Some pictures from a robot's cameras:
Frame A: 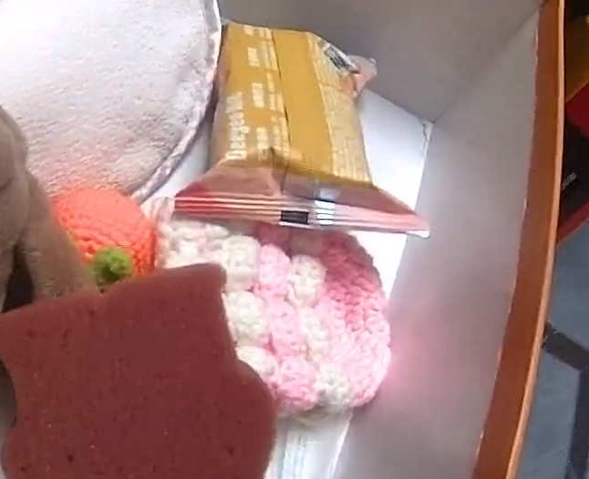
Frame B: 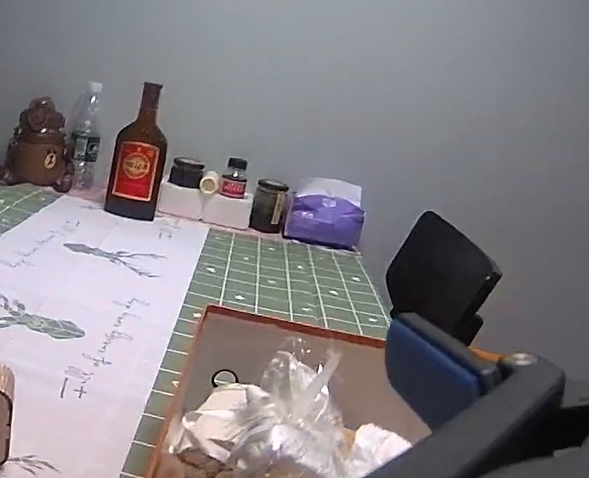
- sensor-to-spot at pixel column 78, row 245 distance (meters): 0.947
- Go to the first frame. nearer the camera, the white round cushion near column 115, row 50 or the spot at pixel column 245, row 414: spot at pixel column 245, row 414
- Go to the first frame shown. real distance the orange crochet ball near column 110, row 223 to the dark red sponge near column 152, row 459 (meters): 0.091
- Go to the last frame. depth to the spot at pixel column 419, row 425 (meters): 0.567
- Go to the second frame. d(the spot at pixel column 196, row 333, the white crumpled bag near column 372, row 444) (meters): 0.178
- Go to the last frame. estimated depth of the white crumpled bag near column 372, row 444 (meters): 0.405
